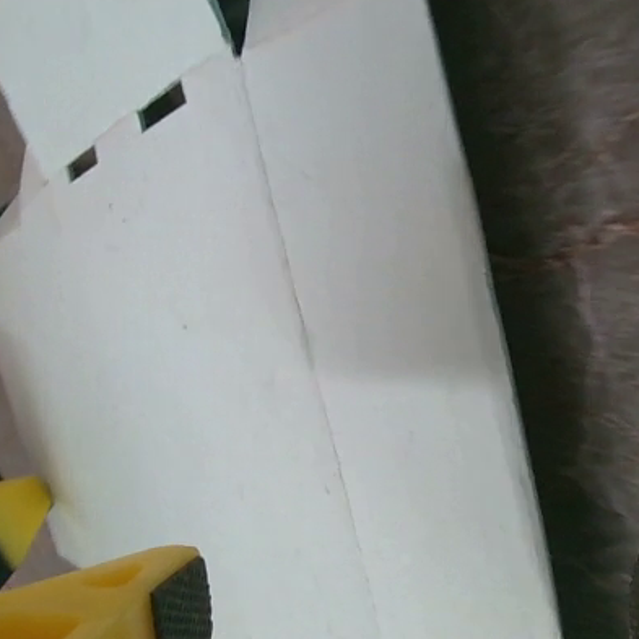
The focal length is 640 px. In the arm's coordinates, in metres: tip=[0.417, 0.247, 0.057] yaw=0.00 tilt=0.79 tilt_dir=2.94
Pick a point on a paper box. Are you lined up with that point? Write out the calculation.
Paper box: pixel (230, 278)
Going straight down, the gripper lands at: (492, 523)
Error right in the picture ≈ -0.066 m
Error up in the picture ≈ 0.032 m
Picture right, in the arm's axes = (cos(yaw), sin(yaw)) = (cos(0.00), sin(0.00)) = (1.000, 0.000)
Picture up, in the arm's axes = (-sin(yaw), cos(yaw)) = (0.000, 1.000)
Move = error right * picture right + error up * picture up = -0.066 * (1.000, 0.000) + 0.032 * (0.000, 1.000) = (-0.066, 0.032) m
Target = tip + move = (0.417, 0.247) + (-0.066, 0.032) = (0.351, 0.279) m
Distance to move = sqrt((-0.066)^2 + 0.032^2) = 0.073 m
Lined up (within 0.02 m)? 0.073 >= 0.02, so no
